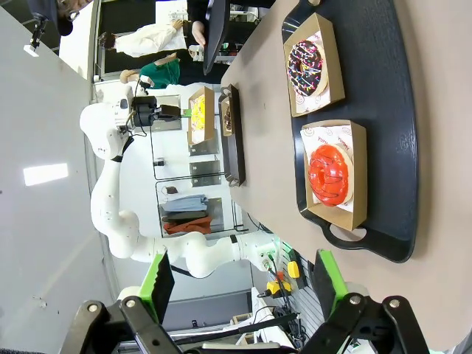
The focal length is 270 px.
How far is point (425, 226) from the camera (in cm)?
24.1
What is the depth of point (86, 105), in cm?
387.8
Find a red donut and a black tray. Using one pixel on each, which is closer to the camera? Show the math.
Red donut: at (332, 169), depth ~ 34.7 cm
Black tray: at (231, 144), depth ~ 102.7 cm
Compare the depths: 34.7 < 102.7
Closer to the camera: red donut
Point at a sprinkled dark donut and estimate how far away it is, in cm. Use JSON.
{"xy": [305, 60], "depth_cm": 37.2}
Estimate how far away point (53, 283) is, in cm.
224.2
